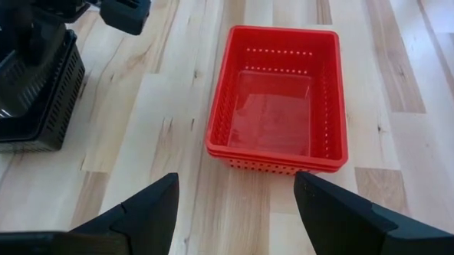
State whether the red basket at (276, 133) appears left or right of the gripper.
right

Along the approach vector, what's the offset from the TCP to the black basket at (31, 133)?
5.5 in

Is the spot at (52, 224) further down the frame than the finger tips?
yes

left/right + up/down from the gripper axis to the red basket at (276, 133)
right: 2.4 in / down: 1.4 in

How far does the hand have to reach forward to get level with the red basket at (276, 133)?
6.8 in

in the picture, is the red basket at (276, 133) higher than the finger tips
yes

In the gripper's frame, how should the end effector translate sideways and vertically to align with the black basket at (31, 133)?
left: 7.7 in / down: 0.9 in

